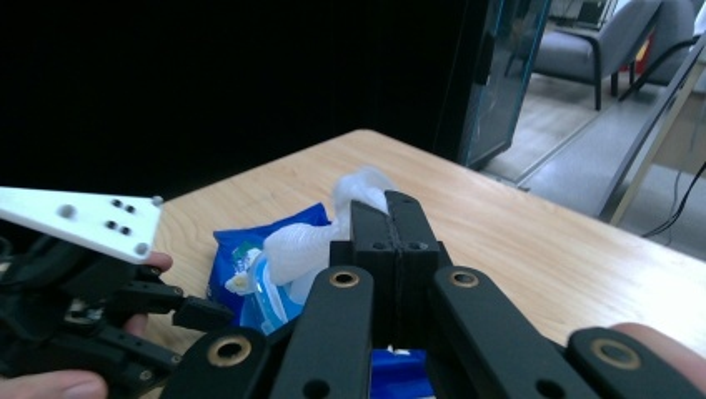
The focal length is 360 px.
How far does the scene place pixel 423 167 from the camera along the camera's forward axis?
20.68 inches

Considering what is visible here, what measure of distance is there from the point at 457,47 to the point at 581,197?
965mm

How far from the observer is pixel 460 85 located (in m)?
1.327

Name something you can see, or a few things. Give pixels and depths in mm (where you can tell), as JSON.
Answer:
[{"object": "grey office chair", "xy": [600, 40], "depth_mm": 2590}, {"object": "glass partition", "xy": [498, 73]}]

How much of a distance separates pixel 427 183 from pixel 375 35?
1000 mm

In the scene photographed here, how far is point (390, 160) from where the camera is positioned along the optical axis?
1.766ft

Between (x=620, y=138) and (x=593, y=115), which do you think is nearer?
(x=620, y=138)

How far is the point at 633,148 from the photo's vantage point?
1.431 meters

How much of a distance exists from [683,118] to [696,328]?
1.239m

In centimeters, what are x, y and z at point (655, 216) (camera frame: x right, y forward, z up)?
(127.1, 150.3, -7.4)

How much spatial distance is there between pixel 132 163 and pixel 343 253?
38.75 inches

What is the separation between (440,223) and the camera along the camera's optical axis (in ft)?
1.354

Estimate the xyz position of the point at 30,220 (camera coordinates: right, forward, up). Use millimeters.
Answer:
(-137, 153, -9)

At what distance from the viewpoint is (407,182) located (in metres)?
0.488

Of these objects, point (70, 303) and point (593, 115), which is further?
point (593, 115)

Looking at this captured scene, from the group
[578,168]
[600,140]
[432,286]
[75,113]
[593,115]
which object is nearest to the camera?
[432,286]

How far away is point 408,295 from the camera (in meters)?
0.080

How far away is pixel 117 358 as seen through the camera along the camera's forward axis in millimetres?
195
